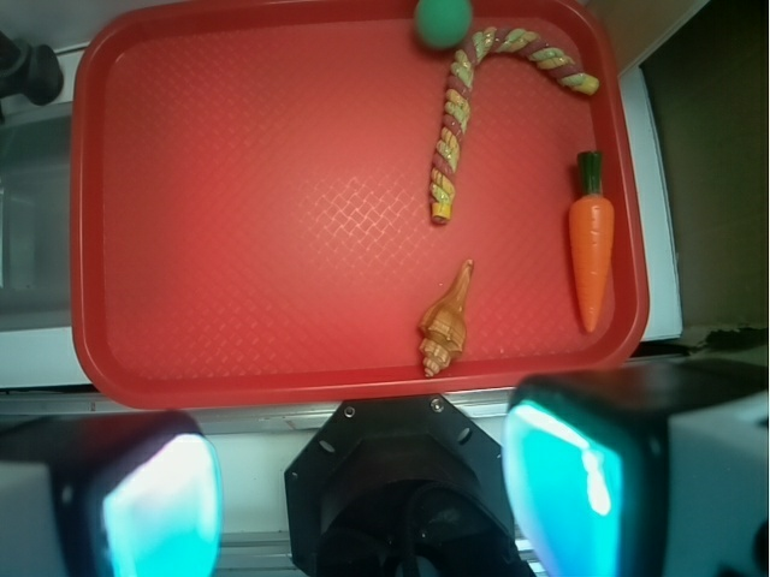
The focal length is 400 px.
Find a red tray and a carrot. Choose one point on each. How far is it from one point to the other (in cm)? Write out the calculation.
Red tray: pixel (242, 216), depth ≈ 29.7 cm
Carrot: pixel (590, 247), depth ≈ 27.7 cm
Offset in the image plane ≈ 25.4 cm
Depth offset = 29.7 - 27.7 = 2.0 cm
Distance = √(offset in the image plane² + depth offset²) = √(25.4² + 2.0²) = 25.5 cm
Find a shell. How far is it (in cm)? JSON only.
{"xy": [445, 322], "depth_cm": 26.4}
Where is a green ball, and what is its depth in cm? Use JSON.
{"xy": [442, 19], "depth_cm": 27.3}
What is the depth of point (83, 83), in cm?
29.2
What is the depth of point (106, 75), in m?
0.304
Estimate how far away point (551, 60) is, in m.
0.288
